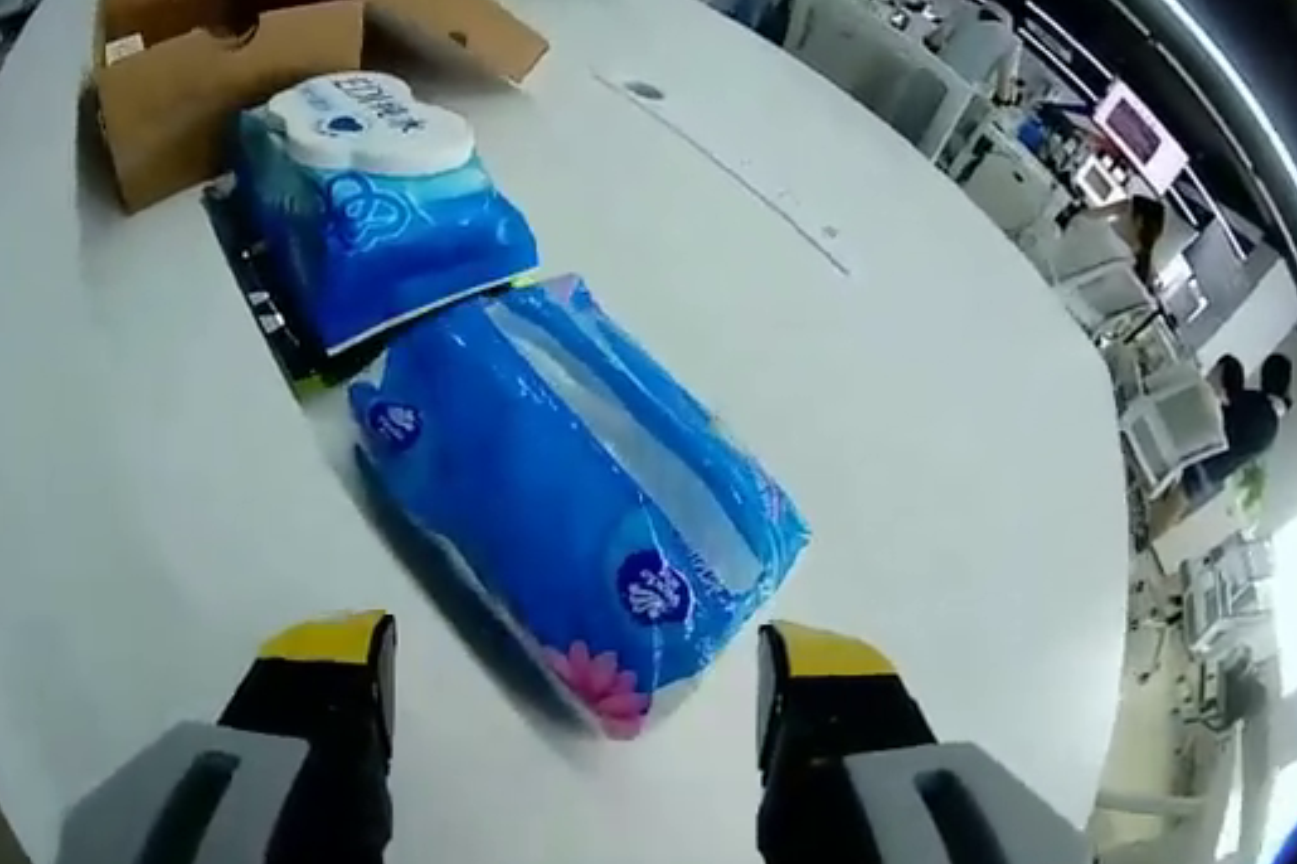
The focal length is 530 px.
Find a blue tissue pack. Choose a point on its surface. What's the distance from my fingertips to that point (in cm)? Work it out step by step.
Where the fingertips would meet: at (624, 593), depth ≈ 12.8 cm
Blue tissue pack: at (530, 434), depth ≈ 13.5 cm
Ahead = object depth − fingertip depth = 13.5 − 12.8 = 0.7 cm
Right of the fingertips ≈ -2.4 cm
Down from the fingertips ≈ -4.1 cm
Total distance = √(ahead² + right² + down²) = √(0.7² + (-2.4)² + (-4.1)²) = 4.8 cm
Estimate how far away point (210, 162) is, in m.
0.223
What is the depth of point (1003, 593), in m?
0.224
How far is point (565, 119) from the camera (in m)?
0.360
